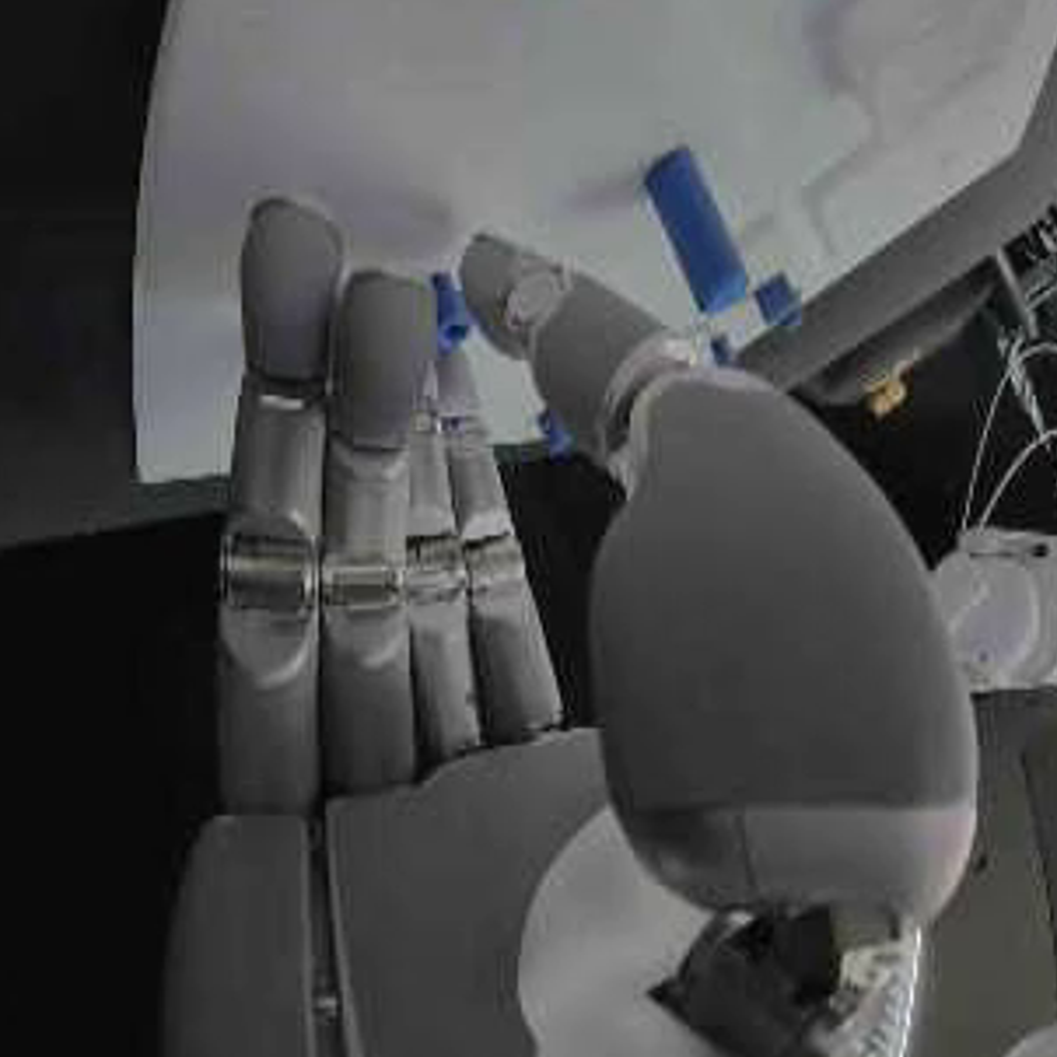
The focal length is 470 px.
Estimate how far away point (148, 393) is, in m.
0.120
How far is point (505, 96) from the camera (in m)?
0.101
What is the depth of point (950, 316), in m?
1.080
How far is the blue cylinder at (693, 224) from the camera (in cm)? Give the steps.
Actual span ~ 4.6 cm
Edge pixels: (665, 158), (729, 305)
Span in pixels = sqrt((729 - 665)**2 + (305 - 158)**2) = 160 px
Depth = focal length * actual span / span in pixels = 470 * 4.6 / 160 = 13.5 cm
